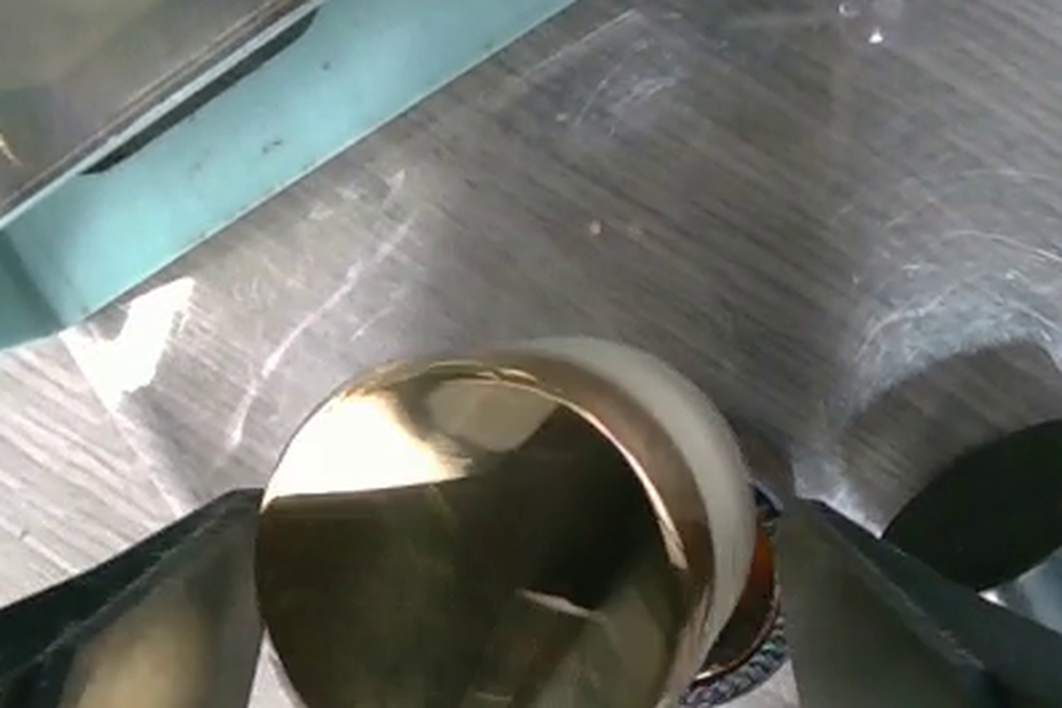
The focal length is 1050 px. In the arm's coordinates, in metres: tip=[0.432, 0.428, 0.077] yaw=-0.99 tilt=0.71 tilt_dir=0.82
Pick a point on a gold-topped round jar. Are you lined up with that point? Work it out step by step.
Gold-topped round jar: at (457, 577)
Going straight down, the gripper lands at: (520, 517)
Offset right in the image ≈ -0.001 m
Offset up in the image ≈ 0.001 m
Image right, in the arm's axes = (cos(yaw), sin(yaw)) = (cos(-0.99), sin(-0.99)) = (0.549, -0.836)
Image up, in the arm's axes = (-sin(yaw), cos(yaw)) = (0.836, 0.549)
Move = offset right · image right + offset up · image up = -0.001 · (0.549, -0.836) + 0.001 · (0.836, 0.549) = (0.000, 0.001) m
Target = tip + move = (0.432, 0.428) + (0.000, 0.001) = (0.432, 0.429) m
Distance to move = √(0.000² + 0.001²) = 0.001 m
Lined up (within 0.02 m)? 0.001 < 0.02, so yes
